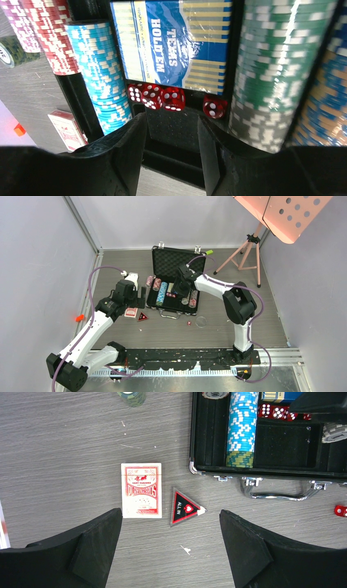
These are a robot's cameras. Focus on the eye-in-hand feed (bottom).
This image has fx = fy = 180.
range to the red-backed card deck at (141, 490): 289 millimetres.
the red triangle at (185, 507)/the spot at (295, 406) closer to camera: The spot at (295, 406).
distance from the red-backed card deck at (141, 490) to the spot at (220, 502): 137 millimetres.
